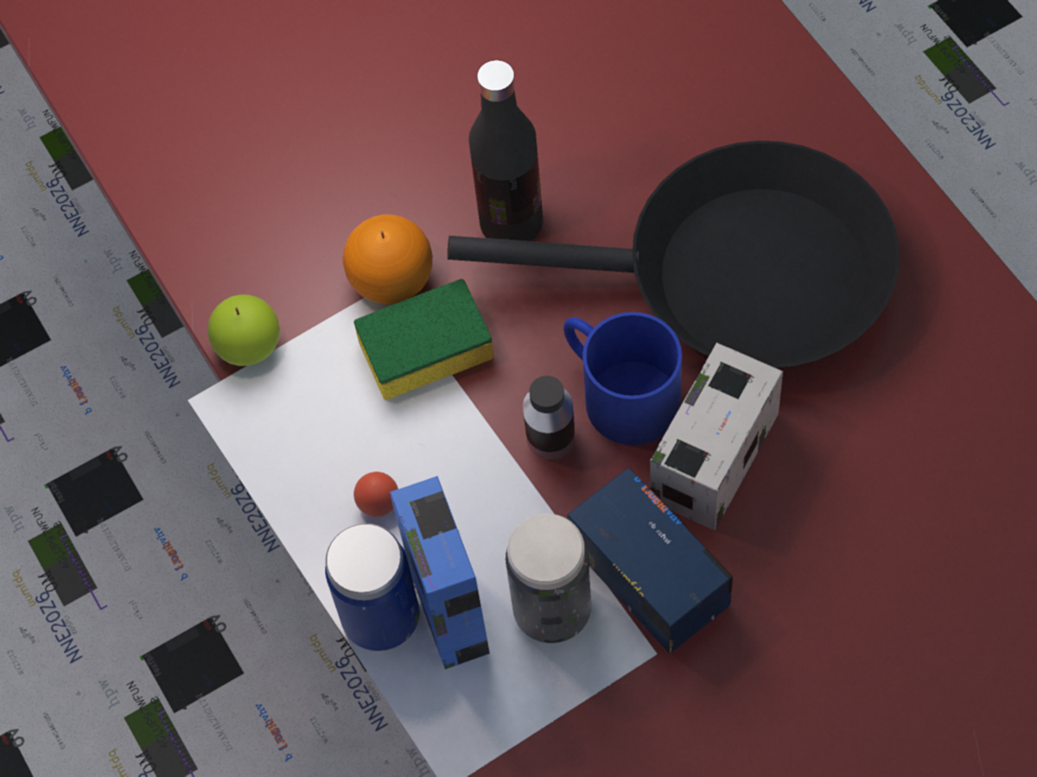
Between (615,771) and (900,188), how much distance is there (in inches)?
24.64

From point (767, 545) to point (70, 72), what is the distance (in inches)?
33.21

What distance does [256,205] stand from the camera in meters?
2.083

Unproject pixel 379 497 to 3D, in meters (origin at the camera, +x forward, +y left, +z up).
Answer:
(1.892, 0.120, -0.094)

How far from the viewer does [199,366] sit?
115.74 inches

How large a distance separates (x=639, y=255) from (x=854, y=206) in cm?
20.7

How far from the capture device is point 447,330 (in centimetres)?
196.4

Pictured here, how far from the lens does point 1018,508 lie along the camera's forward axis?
6.215 feet

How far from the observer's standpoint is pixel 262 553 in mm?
2806

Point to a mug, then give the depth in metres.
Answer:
[629, 370], 1.973 metres

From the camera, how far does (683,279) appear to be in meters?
2.014

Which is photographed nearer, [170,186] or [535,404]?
[535,404]

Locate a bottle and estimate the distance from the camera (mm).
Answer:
(505, 161), 1920 mm

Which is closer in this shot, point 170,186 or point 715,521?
point 715,521

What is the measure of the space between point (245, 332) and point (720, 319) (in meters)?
0.429

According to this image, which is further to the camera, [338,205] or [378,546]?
[338,205]

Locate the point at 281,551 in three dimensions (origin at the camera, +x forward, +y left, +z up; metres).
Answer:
(2.807, 0.304, -0.209)

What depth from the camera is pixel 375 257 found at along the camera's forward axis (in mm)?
1963

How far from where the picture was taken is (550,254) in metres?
1.973
